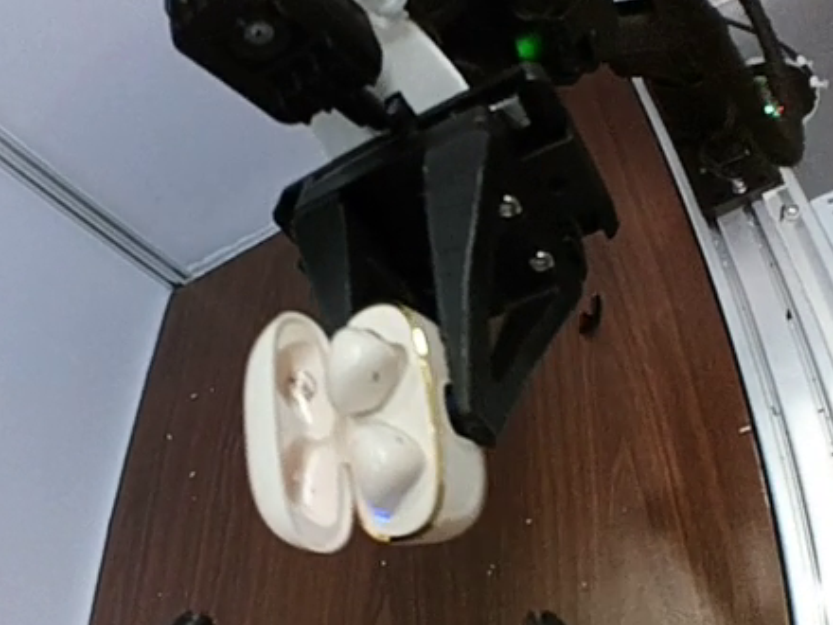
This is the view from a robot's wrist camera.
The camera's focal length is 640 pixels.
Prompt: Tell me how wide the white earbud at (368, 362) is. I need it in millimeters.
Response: 15

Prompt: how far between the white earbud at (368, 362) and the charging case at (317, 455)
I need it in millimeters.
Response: 23

